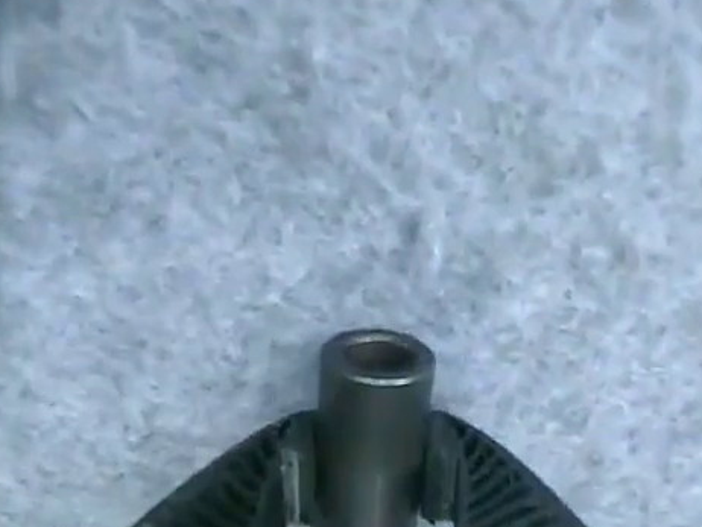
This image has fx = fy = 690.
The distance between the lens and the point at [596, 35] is 93 millimeters.
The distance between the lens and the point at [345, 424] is 103 millimeters.
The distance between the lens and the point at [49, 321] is 115 millimeters.
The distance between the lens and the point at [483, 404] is 117 millimeters.
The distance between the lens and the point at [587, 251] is 105 millimeters.
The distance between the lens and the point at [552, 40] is 93 millimeters.
